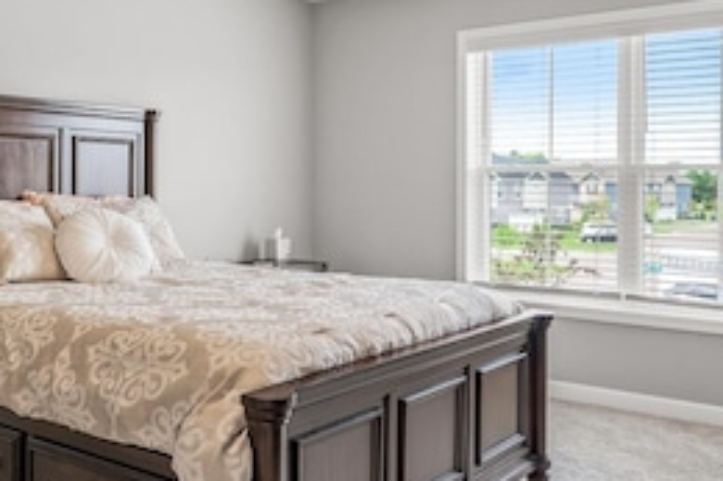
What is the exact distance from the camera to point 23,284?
3126 mm

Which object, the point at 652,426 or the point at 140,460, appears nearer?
the point at 140,460

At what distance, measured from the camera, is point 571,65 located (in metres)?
4.84

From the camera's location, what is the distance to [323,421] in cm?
222

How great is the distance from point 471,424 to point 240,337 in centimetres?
108

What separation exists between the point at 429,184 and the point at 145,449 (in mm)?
3367

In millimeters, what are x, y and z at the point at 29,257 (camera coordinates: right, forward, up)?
(-1309, 3221, -63)

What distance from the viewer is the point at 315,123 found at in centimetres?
574

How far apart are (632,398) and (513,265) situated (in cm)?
101

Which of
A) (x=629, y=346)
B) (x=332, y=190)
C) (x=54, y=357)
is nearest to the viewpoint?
(x=54, y=357)

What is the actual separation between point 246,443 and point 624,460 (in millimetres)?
2306

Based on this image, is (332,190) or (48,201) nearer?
(48,201)

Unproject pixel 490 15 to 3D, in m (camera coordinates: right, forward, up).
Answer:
(0.75, 5.00, 1.34)

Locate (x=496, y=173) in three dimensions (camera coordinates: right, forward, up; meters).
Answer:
(0.80, 5.16, 0.41)

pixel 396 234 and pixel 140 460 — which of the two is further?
pixel 396 234

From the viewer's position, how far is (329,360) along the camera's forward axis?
2253 mm

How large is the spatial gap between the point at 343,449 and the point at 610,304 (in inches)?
111

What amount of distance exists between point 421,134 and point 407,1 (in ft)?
2.81

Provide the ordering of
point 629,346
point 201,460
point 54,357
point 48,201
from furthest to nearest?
point 629,346, point 48,201, point 54,357, point 201,460

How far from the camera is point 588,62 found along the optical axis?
4783 millimetres

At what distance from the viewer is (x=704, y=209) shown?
4.52 meters

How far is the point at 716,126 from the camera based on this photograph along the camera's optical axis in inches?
175

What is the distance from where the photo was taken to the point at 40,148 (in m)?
3.89
